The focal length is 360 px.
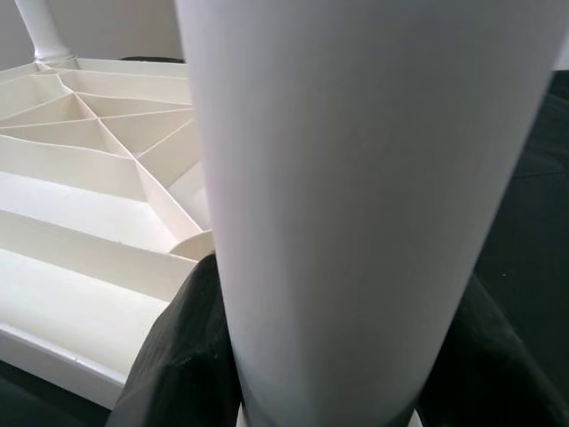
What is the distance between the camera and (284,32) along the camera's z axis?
0.041 m

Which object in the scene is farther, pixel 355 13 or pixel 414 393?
pixel 414 393

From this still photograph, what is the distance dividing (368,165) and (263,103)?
16 mm

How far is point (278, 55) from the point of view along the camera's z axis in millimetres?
43

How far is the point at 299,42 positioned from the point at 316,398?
0.052 meters

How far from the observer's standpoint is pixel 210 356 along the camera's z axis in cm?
5.6

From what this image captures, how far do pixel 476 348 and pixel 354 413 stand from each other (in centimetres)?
2.2

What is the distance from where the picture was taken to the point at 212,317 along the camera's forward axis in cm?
6.1

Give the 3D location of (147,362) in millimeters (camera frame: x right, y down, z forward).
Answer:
(-22, 25, 58)

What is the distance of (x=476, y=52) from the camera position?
0.041 m

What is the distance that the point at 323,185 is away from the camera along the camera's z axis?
50 millimetres

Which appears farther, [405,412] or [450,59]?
[405,412]

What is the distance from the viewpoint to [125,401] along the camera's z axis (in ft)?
0.180

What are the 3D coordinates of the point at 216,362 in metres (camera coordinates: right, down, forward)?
(-0.011, 0.025, 0.057)

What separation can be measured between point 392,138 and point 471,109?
1.0cm

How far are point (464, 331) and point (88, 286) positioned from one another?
151 mm

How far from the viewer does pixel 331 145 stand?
0.153 ft

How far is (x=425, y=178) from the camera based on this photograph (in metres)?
0.048

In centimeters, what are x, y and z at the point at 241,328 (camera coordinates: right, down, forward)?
(-0.7, 2.0, 5.9)
